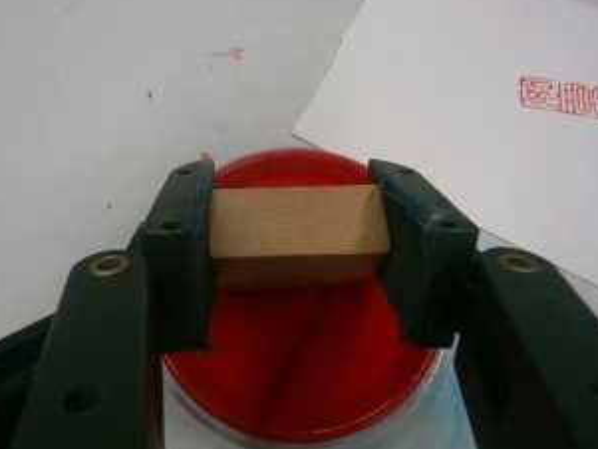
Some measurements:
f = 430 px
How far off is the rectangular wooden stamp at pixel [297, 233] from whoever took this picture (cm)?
8.4
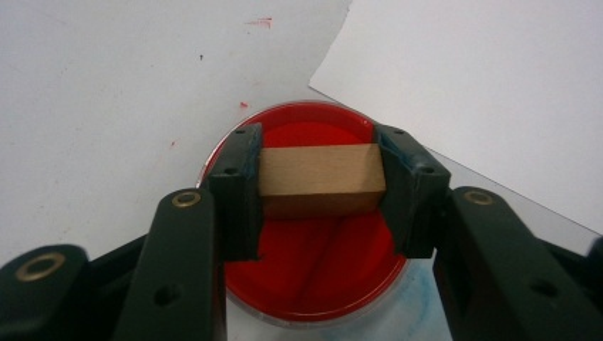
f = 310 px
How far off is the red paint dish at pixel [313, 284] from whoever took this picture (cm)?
10.0
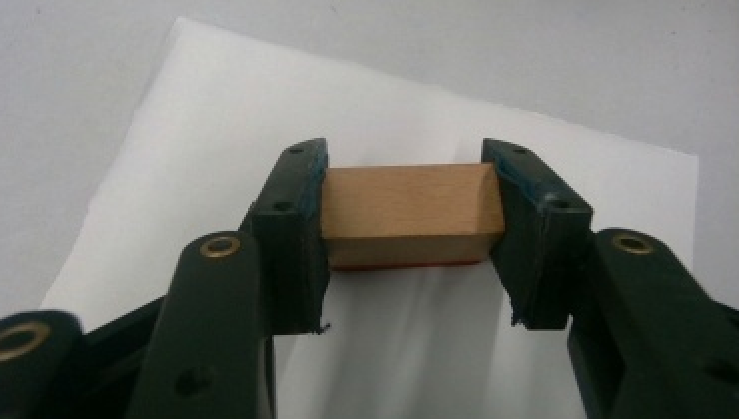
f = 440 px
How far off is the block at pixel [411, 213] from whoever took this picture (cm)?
8.5
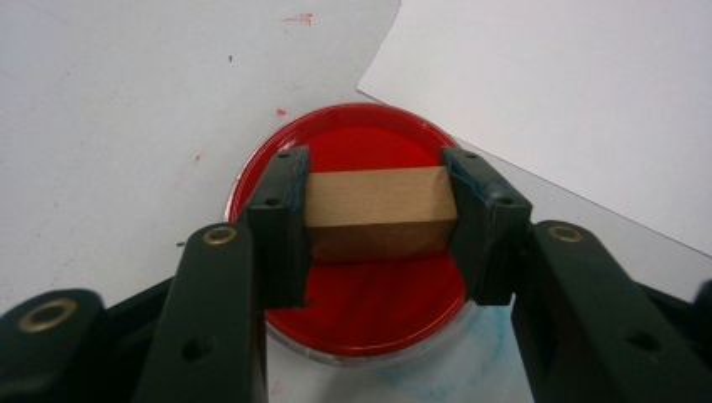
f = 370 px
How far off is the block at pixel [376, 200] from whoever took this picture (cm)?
8.3
